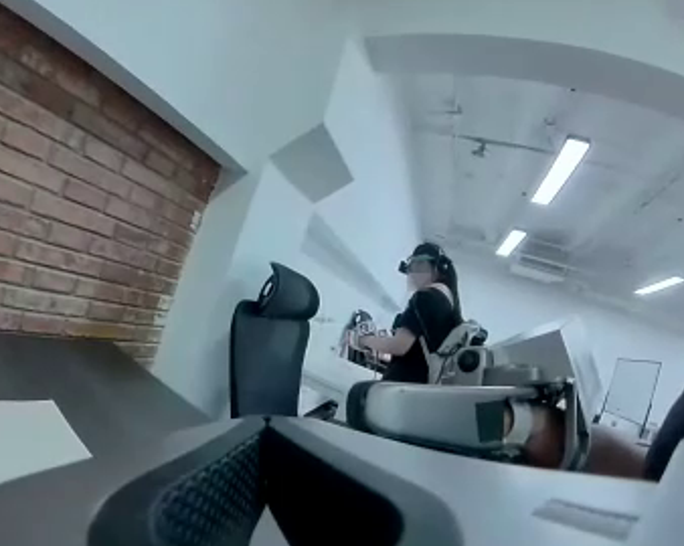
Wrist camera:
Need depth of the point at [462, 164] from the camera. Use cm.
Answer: About 343.2 cm.
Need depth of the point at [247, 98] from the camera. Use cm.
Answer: About 84.4 cm.
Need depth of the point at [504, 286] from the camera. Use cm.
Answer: About 502.0 cm.
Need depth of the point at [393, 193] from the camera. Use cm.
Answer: About 274.4 cm.
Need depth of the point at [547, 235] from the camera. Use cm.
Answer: About 438.3 cm.
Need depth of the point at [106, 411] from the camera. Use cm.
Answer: About 40.8 cm.
